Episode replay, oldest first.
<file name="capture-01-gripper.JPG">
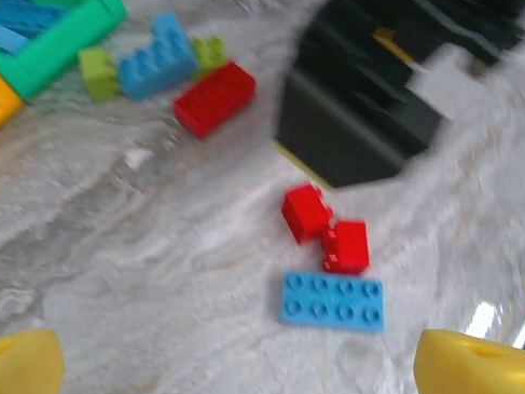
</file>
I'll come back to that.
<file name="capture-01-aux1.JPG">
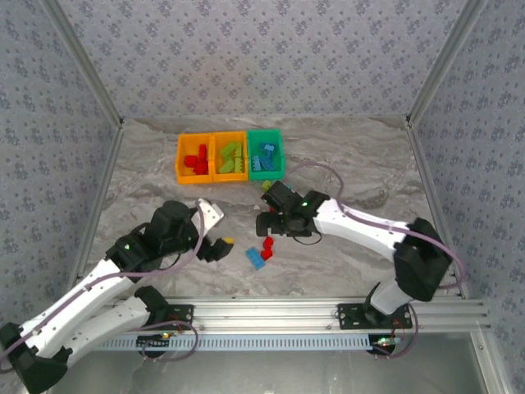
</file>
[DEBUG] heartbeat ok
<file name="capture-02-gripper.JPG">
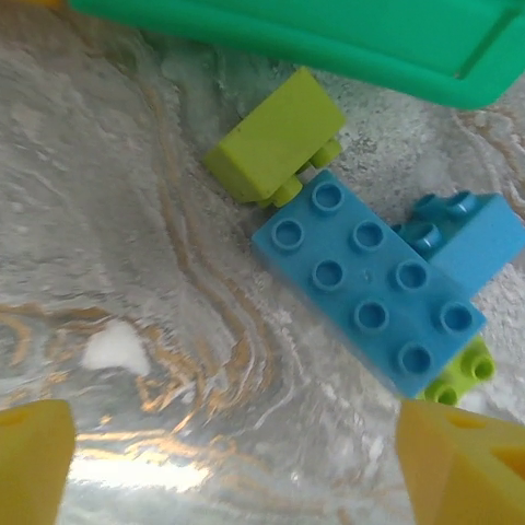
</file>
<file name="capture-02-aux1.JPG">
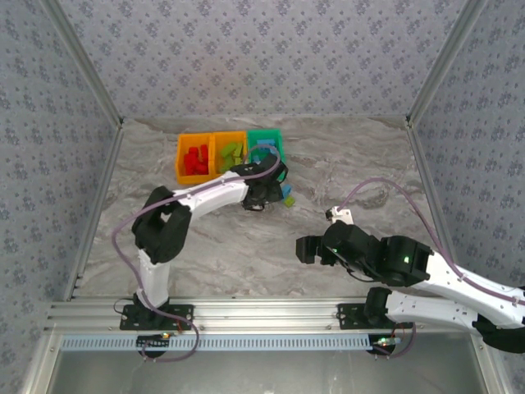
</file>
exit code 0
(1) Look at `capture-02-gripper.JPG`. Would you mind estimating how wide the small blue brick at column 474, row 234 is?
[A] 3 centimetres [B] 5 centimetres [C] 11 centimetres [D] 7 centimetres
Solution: [A] 3 centimetres
